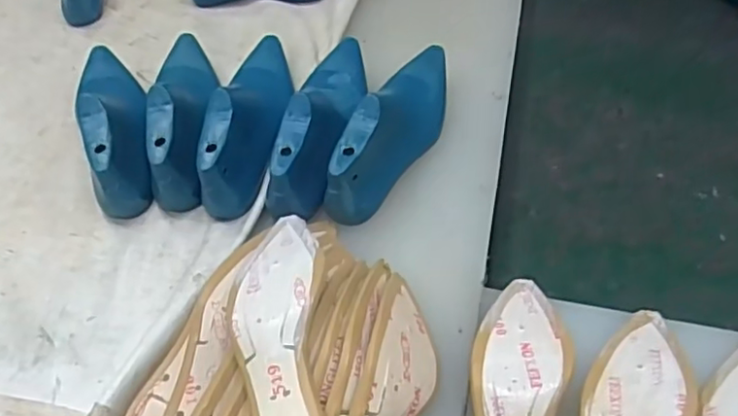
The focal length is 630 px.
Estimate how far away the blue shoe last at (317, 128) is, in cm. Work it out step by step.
Endpoints: (352, 38), (278, 217)
Physical size ≈ 20.4 cm
Size in the image = √((352 - 278)² + (217 - 38)²) = 194 px
Distance = focal length × physical size / size in the image = 630 × 20.4 / 194 = 66.2 cm
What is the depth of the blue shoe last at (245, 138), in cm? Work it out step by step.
Endpoints: (274, 36), (212, 217)
Physical size ≈ 20.5 cm
Size in the image = √((274 - 212)² + (217 - 36)²) = 191 px
Distance = focal length × physical size / size in the image = 630 × 20.5 / 191 = 67.6 cm
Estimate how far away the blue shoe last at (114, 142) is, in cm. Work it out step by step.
Endpoints: (105, 46), (117, 217)
Physical size ≈ 18.7 cm
Size in the image = √((117 - 105)² + (217 - 46)²) = 171 px
Distance = focal length × physical size / size in the image = 630 × 18.7 / 171 = 68.9 cm
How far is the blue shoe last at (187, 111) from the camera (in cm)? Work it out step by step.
Endpoints: (192, 35), (165, 210)
Physical size ≈ 19.0 cm
Size in the image = √((192 - 165)² + (210 - 35)²) = 177 px
Distance = focal length × physical size / size in the image = 630 × 19.0 / 177 = 67.6 cm
